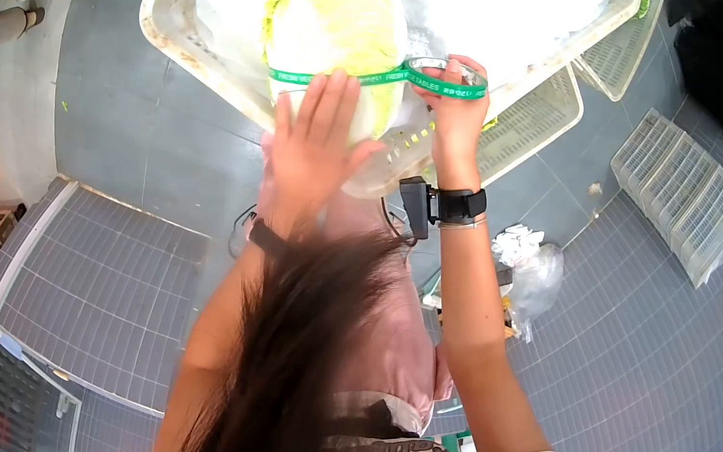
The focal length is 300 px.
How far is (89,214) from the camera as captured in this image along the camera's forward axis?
94.5cm

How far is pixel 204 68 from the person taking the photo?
10.45 inches

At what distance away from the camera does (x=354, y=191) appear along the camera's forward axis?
1.309 ft

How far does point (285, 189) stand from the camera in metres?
0.321

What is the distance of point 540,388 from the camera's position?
154.6 centimetres

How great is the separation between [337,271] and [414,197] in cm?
21.3

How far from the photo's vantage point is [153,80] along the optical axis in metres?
0.806

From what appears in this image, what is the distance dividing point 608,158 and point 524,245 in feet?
2.557

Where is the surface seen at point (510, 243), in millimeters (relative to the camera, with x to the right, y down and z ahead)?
(870, 99, 1572)

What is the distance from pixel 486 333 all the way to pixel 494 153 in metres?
0.735

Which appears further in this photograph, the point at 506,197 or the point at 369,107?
the point at 506,197

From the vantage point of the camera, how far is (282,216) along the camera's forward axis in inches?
13.51

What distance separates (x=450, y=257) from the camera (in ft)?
1.047

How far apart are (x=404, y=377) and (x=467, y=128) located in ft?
1.112

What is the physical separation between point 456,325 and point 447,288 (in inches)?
1.73

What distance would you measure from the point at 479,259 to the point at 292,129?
9.47 inches

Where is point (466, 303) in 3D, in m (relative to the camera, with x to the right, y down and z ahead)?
(0.117, 0.085, 0.305)

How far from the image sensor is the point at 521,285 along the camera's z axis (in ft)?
5.473

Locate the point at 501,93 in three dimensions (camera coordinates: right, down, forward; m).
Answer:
(0.182, -0.170, 0.323)
